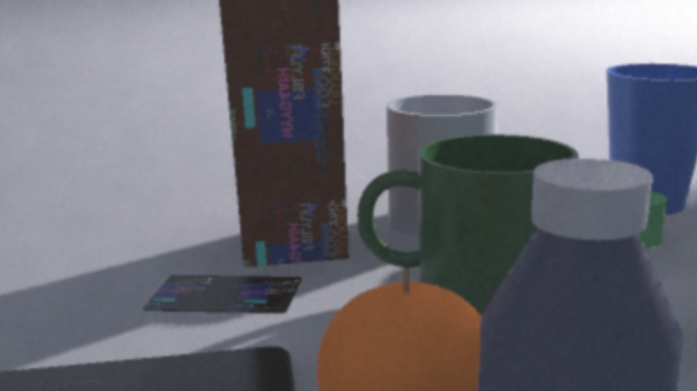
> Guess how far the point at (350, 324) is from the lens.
0.324 m.
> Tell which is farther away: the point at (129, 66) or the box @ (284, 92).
The point at (129, 66).
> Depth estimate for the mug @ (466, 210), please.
0.447 m.
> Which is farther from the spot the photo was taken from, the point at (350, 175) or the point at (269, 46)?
The point at (350, 175).
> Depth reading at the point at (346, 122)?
0.970 m.
